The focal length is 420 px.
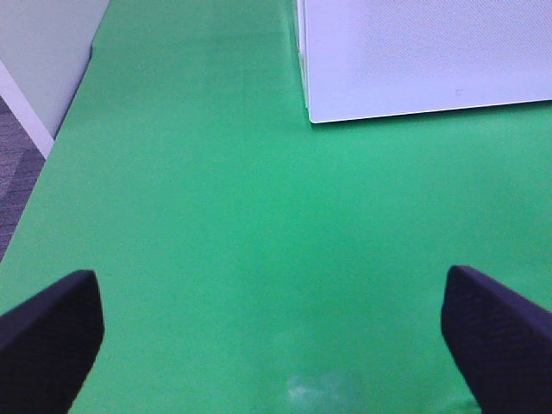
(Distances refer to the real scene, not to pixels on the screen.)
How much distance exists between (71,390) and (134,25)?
31.34 inches

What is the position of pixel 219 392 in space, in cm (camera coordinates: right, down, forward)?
(-4.5, 16.6, 34.9)

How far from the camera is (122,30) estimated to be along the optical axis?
30.73 inches

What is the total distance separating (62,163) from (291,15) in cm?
45.5

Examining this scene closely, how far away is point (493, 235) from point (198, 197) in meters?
0.314

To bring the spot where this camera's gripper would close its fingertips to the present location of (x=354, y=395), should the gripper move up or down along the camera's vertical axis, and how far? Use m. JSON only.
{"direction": "down", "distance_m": 0.131}

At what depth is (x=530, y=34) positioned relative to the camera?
1.528 feet

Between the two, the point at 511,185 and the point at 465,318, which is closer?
the point at 465,318

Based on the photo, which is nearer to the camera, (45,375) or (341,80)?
(45,375)

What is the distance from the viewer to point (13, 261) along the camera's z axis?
46.0 cm

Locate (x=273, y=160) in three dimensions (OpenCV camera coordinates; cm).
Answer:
(-0.1, -3.4, 52.4)

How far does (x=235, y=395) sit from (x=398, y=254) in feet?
0.648

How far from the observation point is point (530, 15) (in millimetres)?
450

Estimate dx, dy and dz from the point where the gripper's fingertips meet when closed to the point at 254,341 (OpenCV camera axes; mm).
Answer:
(-17, 103, 253)

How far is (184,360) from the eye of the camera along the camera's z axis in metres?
0.370

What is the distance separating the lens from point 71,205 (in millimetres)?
507

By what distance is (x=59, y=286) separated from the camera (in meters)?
0.104

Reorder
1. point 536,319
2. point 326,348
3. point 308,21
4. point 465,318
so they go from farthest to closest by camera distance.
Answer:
point 308,21
point 326,348
point 465,318
point 536,319

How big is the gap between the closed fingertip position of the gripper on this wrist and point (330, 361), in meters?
0.264

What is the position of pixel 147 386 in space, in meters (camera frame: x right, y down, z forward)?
(-0.106, 0.166, 0.359)

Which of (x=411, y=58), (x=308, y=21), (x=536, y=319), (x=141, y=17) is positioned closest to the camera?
(x=536, y=319)

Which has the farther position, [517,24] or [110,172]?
[110,172]

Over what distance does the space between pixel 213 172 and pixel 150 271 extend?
0.143 meters

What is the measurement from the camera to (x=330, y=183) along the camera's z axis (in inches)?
19.29

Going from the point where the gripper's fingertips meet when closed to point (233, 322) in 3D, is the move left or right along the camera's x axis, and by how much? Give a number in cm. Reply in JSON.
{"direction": "left", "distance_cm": 3.7}

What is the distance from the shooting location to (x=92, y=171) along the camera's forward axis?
1.782 ft

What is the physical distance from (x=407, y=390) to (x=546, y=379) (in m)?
0.286
